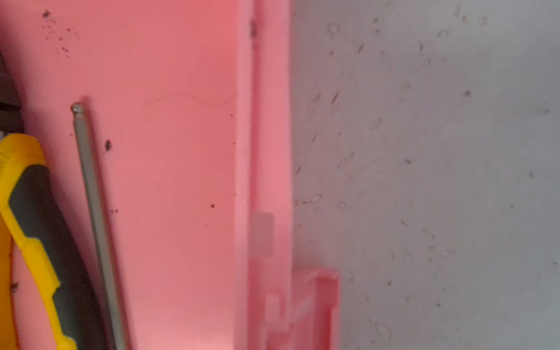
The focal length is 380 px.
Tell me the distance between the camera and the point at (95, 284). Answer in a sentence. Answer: The estimated depth of the point at (95, 284) from the camera is 134 mm.
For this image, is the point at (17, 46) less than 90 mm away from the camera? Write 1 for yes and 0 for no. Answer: 0
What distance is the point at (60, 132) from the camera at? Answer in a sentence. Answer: The point at (60, 132) has a depth from the camera of 134 mm.
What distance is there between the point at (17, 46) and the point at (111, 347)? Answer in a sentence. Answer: The Euclidean distance from the point at (17, 46) to the point at (111, 347) measures 108 mm.
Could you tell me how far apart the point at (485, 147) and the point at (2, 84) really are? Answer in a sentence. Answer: From the point at (485, 147) to the point at (2, 84) it is 163 mm.
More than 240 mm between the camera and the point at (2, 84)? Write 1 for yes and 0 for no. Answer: 0
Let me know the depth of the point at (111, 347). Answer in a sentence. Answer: The distance from the camera to the point at (111, 347) is 132 mm.
